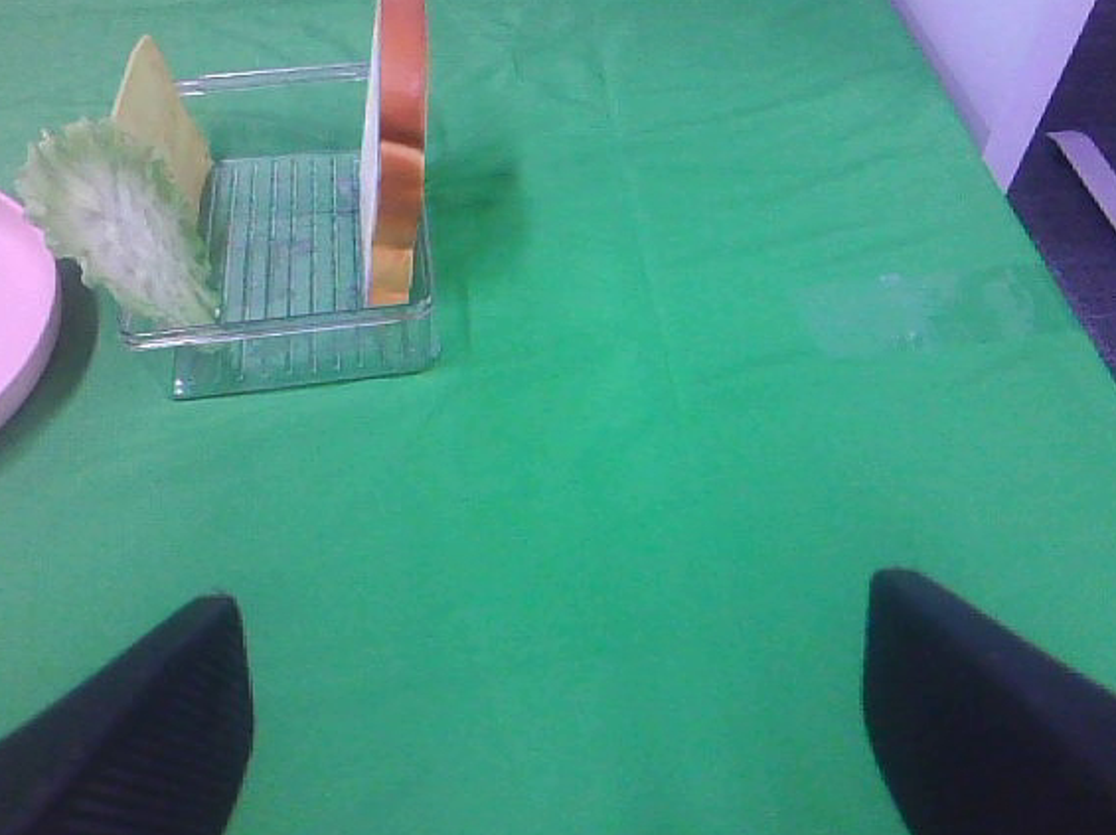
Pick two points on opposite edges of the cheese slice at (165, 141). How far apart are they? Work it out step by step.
Physical span ~ 8.2 cm
Edges: (126, 65), (199, 207)
Span in the image = sqrt((199 - 126)**2 + (207 - 65)**2) = 160 px
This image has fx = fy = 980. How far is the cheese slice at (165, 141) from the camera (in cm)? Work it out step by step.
Distance from the camera = focal length * physical span / span in the image = 980 * 8.2 / 160 = 50.2 cm
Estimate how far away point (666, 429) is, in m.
0.438
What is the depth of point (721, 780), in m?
0.343
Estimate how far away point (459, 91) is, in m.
0.601
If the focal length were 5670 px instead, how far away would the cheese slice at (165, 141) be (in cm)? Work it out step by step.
Distance from the camera = focal length * physical span / span in the image = 5670 * 8.2 / 160 = 290.6 cm
